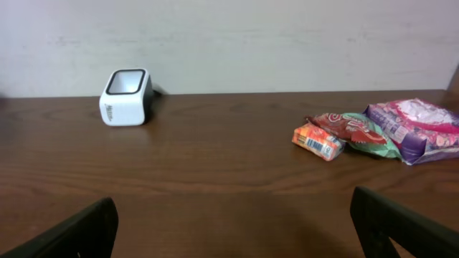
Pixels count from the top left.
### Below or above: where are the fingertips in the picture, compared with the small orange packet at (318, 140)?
below

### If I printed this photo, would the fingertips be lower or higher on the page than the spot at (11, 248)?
higher

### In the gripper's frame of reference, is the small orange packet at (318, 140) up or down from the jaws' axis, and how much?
down 10.4 cm

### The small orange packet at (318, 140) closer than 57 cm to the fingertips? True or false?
true

